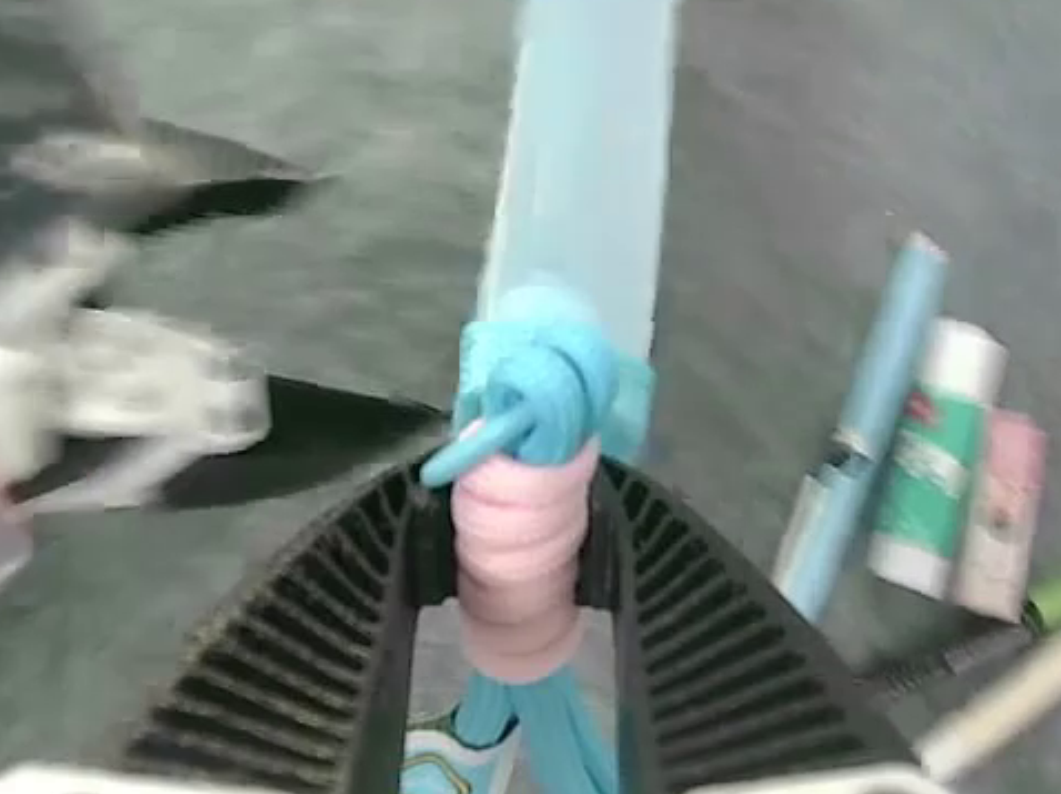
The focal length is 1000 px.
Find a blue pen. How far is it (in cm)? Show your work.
Pixel: (835, 493)
Edge pixels: (840, 417), (891, 437)
Span in the image = sqrt((891 - 840)^2 + (437 - 417)^2) = 55 px
Real span: about 1.8 cm
Distance = focal length * real span / span in the image = 1000 * 1.8 / 55 = 32.7 cm
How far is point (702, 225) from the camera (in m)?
0.325
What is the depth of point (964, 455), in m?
0.316
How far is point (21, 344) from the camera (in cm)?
17.5
